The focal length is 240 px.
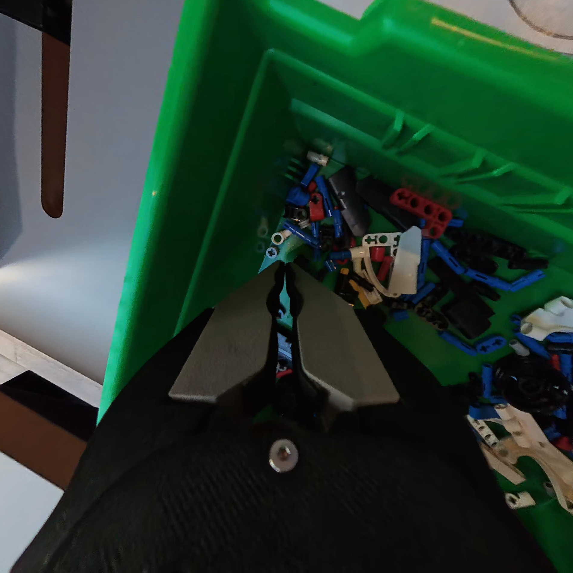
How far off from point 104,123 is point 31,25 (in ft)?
0.221

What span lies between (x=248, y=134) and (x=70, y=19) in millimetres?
180

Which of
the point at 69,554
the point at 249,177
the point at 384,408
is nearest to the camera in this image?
the point at 69,554

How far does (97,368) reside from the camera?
242 millimetres

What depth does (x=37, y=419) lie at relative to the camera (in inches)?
8.33

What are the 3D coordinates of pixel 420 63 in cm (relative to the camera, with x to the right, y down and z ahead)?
(2.5, -4.2, 4.6)

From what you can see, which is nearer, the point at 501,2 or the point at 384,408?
the point at 384,408

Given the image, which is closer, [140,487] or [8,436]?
[140,487]

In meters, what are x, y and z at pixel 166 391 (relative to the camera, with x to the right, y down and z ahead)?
(-0.033, 0.029, 0.066)

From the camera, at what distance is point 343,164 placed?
0.439 feet

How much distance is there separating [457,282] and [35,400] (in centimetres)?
37.5

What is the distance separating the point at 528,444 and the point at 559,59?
0.658ft

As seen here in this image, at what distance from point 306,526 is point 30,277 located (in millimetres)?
305

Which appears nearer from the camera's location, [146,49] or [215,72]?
[215,72]

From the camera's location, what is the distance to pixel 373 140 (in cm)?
8.9

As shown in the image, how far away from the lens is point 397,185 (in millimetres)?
122

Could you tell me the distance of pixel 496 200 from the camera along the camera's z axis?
0.284 feet

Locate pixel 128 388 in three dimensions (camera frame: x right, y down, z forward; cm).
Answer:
(-4.4, 2.8, 6.7)

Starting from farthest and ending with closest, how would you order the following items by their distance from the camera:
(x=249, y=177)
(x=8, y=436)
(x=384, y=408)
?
1. (x=8, y=436)
2. (x=249, y=177)
3. (x=384, y=408)

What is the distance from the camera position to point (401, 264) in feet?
0.456

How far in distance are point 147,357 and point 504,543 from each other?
0.350 ft

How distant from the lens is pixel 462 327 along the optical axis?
5.62 inches

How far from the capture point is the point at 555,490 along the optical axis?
0.525ft
